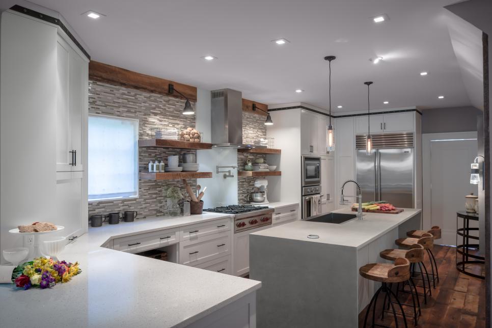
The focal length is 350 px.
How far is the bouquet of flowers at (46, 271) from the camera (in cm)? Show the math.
Endpoints: (13, 283), (77, 262)
Real span: about 35.2 cm
Apparent span = sqrt((77 - 13)^2 + (283 - 262)^2) = 67 px
Distance = focal length * real span / apparent span = 350 * 35.2 / 67 = 183.9 cm
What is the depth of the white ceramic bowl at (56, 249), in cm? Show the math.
Endpoints: (42, 244), (66, 244)
Real span: about 15.0 cm
Apparent span = 66 - 42 = 24 px
Distance = focal length * real span / apparent span = 350 * 15.0 / 24 = 218.8 cm
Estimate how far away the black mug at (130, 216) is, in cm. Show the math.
Endpoints: (123, 215), (136, 215)
Real span: about 14.6 cm
Apparent span = 136 - 123 = 13 px
Distance = focal length * real span / apparent span = 350 * 14.6 / 13 = 393.1 cm
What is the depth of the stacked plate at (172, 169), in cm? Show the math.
Endpoints: (165, 169), (182, 169)
Real span: about 21.5 cm
Apparent span = 182 - 165 = 17 px
Distance = focal length * real span / apparent span = 350 * 21.5 / 17 = 442.6 cm
